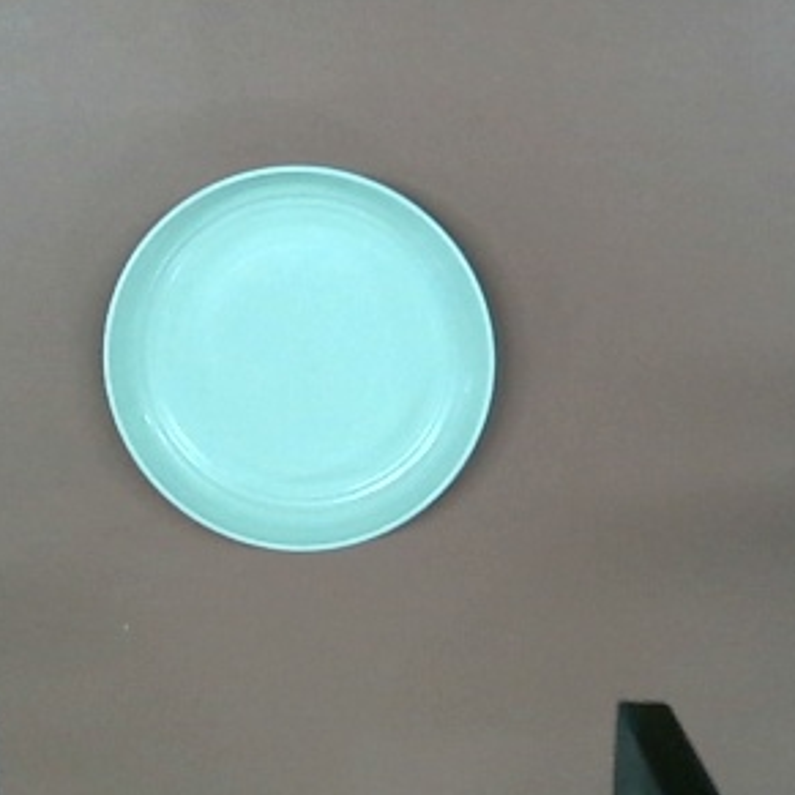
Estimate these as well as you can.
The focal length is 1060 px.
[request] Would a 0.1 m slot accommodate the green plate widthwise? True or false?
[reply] false
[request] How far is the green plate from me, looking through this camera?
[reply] roughly 0.555 m
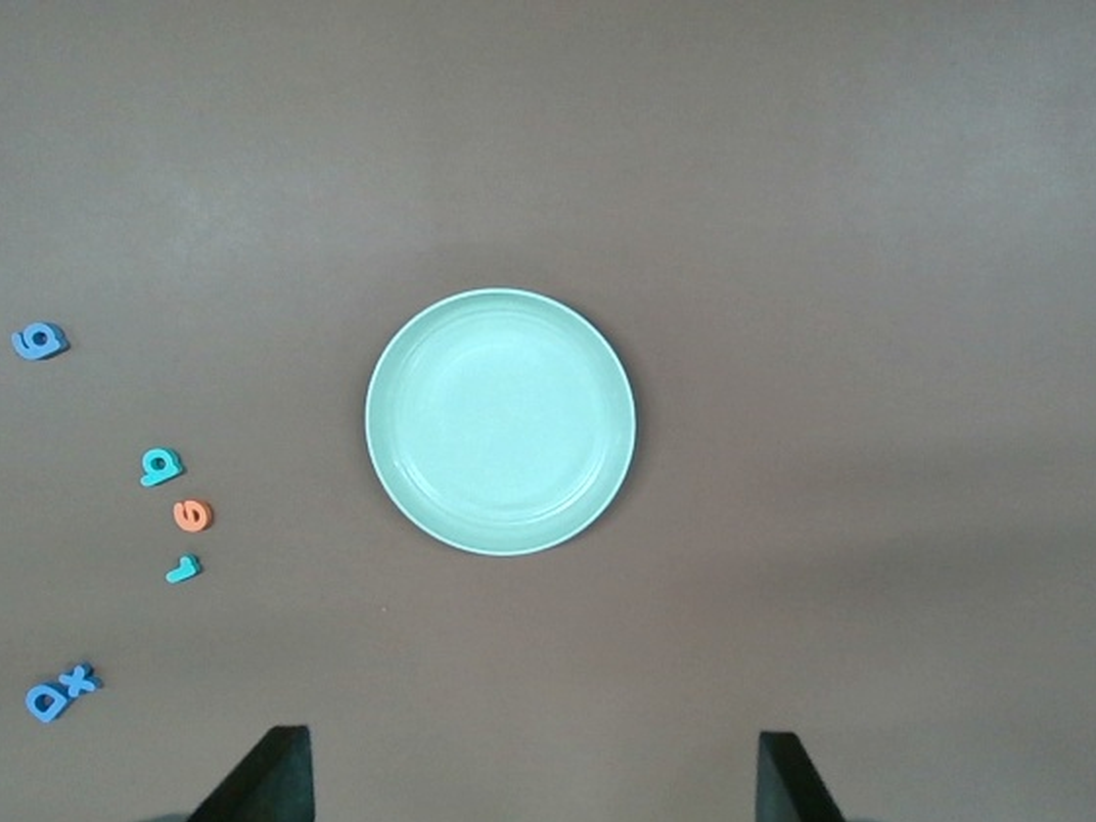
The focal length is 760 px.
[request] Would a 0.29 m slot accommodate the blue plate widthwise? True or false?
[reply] true
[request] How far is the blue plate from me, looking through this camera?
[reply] roughly 0.573 m
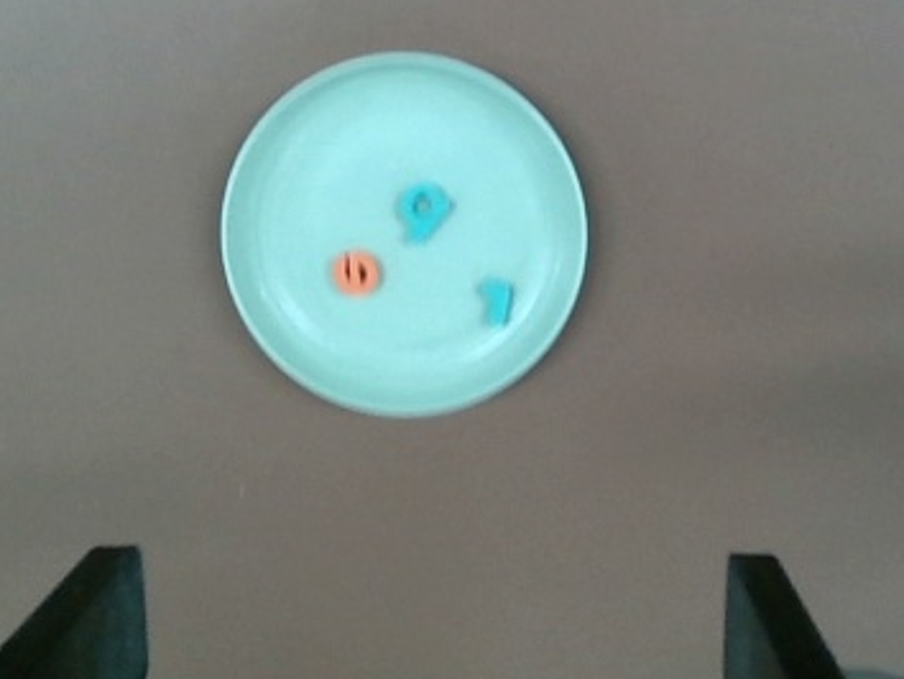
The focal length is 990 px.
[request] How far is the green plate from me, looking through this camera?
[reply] roughly 0.550 m
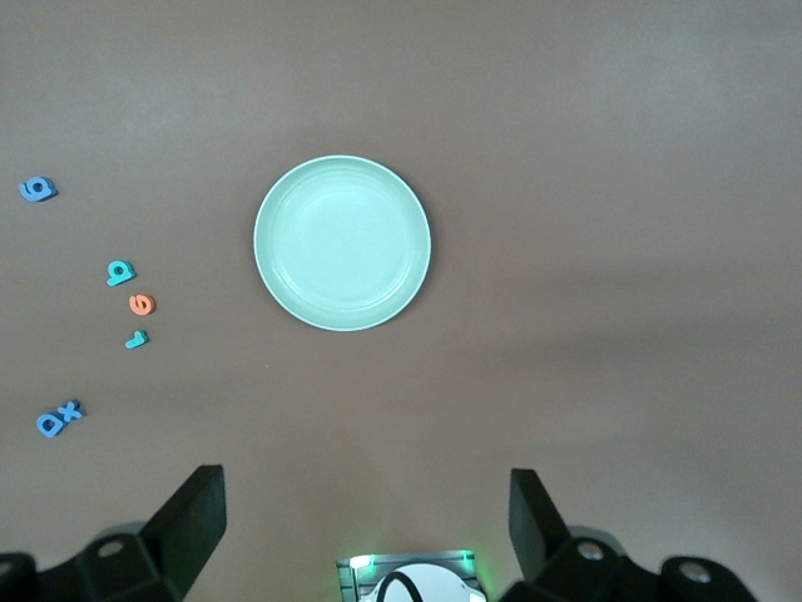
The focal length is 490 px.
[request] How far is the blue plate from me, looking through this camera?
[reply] roughly 0.560 m
